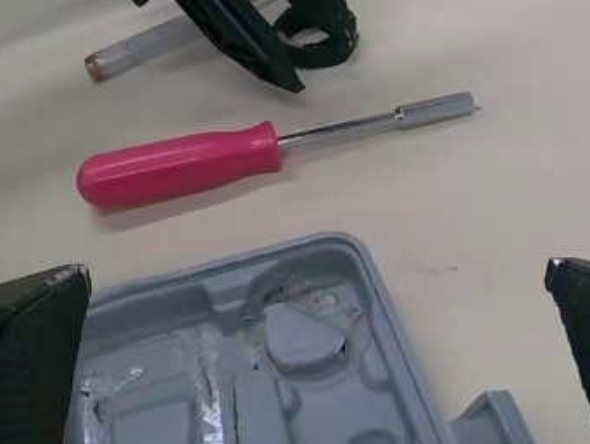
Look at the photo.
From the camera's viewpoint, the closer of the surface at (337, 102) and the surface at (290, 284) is the surface at (290, 284).
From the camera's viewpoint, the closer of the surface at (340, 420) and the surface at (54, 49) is the surface at (340, 420).
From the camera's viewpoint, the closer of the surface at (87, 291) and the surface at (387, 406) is the surface at (87, 291).
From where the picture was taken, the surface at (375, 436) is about 22.7 centimetres away.
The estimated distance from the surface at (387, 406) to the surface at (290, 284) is 6.2 centimetres.
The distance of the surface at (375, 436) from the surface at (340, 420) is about 1.3 centimetres.
